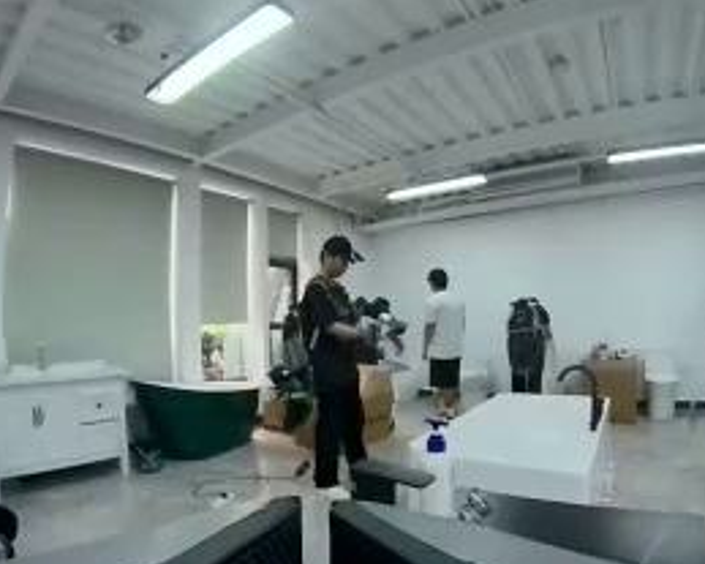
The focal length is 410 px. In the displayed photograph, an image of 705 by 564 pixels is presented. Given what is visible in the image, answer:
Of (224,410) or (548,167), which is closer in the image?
(224,410)

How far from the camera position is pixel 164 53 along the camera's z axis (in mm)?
2376

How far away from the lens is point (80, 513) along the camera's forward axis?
1866mm

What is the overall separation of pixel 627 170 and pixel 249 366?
464.1cm

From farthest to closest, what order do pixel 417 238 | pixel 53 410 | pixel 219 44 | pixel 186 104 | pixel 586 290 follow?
pixel 417 238 → pixel 586 290 → pixel 186 104 → pixel 53 410 → pixel 219 44

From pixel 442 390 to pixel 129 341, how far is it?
306.2 cm

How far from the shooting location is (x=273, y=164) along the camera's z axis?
4382 mm

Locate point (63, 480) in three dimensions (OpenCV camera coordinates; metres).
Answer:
(-1.956, 1.358, 2.243)

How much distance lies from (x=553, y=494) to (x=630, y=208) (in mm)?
3655

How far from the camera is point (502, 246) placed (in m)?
4.542

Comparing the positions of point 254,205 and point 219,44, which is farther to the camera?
point 254,205

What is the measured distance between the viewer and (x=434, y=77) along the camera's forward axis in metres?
2.933

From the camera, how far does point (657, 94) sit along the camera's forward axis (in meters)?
2.924

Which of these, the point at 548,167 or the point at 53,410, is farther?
the point at 548,167

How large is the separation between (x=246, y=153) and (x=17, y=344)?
276.5 cm

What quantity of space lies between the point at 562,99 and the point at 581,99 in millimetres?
165

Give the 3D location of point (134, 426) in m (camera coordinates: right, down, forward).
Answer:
(-1.780, 1.187, 2.989)

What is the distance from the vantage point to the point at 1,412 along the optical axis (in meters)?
1.933

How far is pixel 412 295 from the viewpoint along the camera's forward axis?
507.3 cm

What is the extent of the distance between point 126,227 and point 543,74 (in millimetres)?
3620

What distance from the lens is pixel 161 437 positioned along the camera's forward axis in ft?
9.851

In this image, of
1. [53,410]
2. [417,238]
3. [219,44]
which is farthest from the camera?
[417,238]

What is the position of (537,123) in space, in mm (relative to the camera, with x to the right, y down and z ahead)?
(1741, -1478, 3598)
